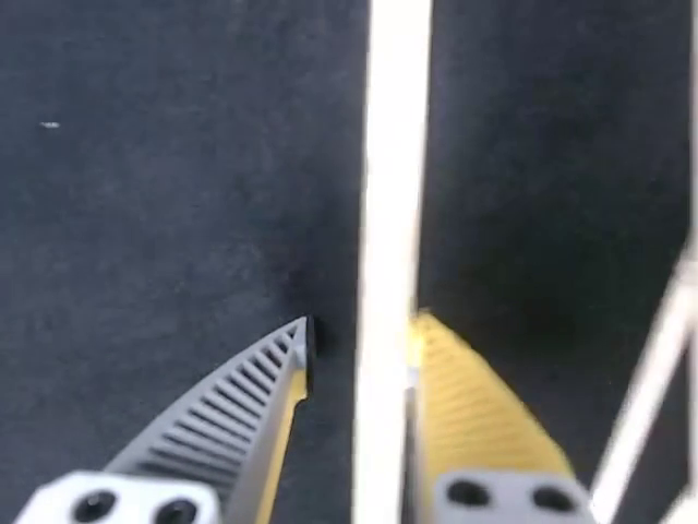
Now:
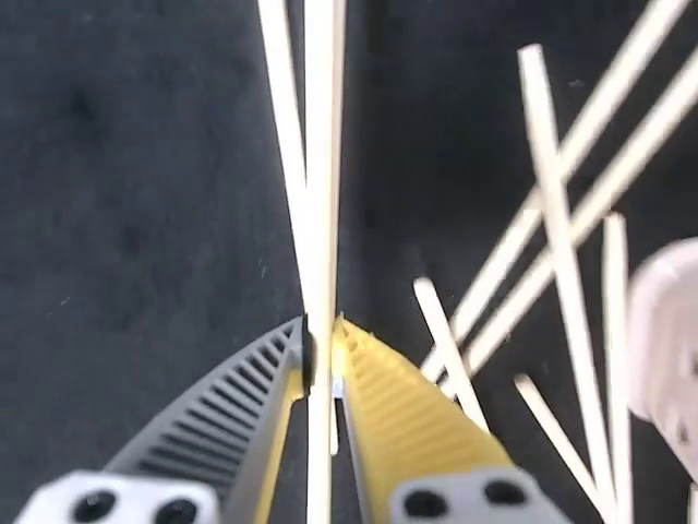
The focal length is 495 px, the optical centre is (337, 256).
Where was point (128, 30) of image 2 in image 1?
out of view
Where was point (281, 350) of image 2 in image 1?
on the gripper
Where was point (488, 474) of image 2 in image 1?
on the gripper
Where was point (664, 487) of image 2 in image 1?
out of view
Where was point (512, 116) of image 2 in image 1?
out of view
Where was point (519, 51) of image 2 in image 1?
out of view
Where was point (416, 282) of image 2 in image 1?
out of view
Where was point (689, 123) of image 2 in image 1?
out of view
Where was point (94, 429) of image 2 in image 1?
out of view
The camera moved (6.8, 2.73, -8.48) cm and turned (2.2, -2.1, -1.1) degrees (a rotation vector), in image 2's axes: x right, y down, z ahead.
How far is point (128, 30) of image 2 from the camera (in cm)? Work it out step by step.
Match in image 1: out of view, so can't triangulate
Depth by eye ≈ 12.2 cm
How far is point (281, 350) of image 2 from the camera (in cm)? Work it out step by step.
Match in image 1: it moves with the camera, so can't triangulate
Depth by eye ≈ 11.8 cm
